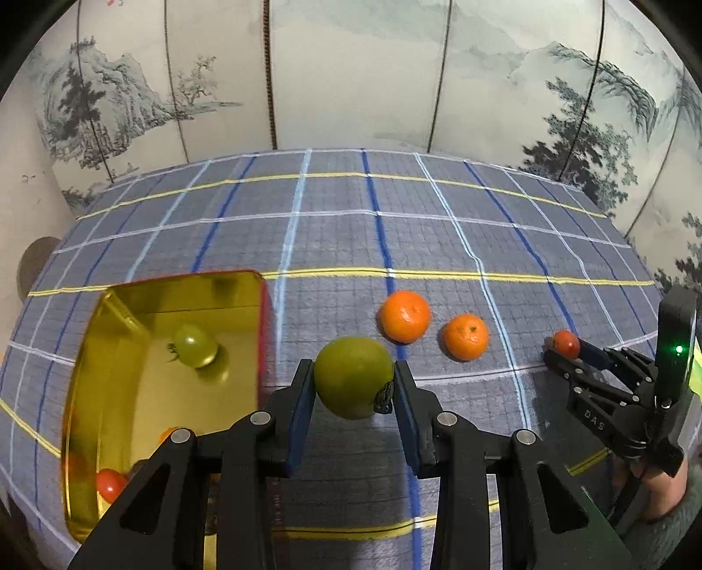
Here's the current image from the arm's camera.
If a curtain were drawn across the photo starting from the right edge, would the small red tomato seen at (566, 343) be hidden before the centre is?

yes

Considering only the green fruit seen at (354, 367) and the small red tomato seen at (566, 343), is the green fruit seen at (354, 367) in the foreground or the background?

the foreground

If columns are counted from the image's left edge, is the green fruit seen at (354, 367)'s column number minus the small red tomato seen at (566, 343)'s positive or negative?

negative

